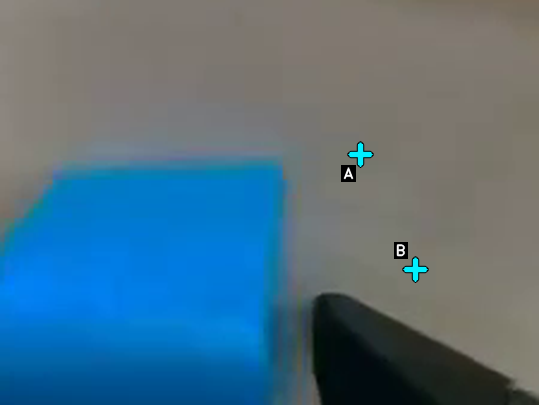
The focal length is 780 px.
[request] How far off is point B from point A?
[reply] The real-world distance between point A and point B is approximately 19 mm.
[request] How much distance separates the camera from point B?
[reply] Point B has a depth from the camera of 112 mm.
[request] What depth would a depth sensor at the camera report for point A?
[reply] Looking through the camera, point A is about 106 mm away.
